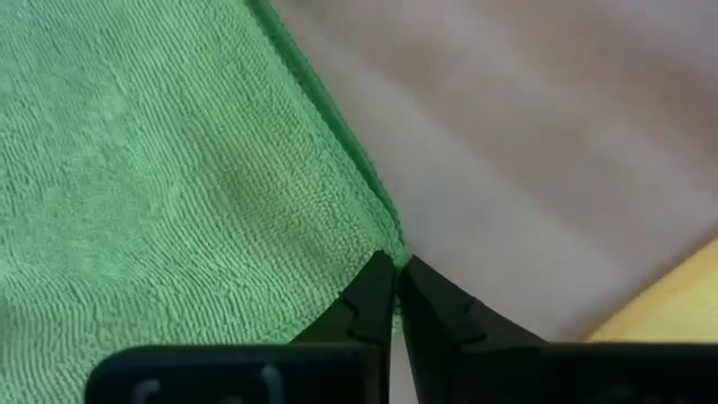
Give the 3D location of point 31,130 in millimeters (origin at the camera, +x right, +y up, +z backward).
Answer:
(-125, 28, -136)

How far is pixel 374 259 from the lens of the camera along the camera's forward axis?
100 mm

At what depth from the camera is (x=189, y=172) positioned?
129mm

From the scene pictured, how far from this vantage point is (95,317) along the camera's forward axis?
123 millimetres

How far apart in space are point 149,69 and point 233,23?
0.120 feet

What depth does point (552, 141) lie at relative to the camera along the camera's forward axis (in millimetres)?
126

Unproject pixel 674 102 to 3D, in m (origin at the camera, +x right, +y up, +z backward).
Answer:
(0.109, 0.036, -0.126)

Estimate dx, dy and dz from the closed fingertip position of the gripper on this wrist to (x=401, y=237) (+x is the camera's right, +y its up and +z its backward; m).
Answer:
(0.003, 0.008, -0.013)

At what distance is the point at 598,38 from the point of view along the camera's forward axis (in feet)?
0.435

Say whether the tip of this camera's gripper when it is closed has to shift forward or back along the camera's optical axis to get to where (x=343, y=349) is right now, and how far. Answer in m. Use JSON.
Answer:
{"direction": "back", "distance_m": 0.074}

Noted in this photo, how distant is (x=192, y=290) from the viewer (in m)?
0.122

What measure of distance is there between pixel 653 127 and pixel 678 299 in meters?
0.058

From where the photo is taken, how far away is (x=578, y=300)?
0.115m

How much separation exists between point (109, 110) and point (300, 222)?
0.283ft

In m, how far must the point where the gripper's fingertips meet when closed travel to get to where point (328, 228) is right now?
0.028

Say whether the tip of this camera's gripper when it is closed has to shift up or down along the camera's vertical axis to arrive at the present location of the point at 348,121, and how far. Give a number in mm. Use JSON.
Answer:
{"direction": "up", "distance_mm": 50}

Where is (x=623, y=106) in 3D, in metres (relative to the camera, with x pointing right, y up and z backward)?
(0.092, 0.035, -0.127)

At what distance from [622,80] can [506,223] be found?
68 millimetres

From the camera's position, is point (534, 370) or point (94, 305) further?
point (94, 305)

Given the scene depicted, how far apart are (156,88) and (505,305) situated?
0.147m

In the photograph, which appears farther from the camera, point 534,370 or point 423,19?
point 423,19

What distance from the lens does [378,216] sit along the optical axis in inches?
4.89

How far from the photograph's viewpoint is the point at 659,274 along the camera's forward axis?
4.52 inches
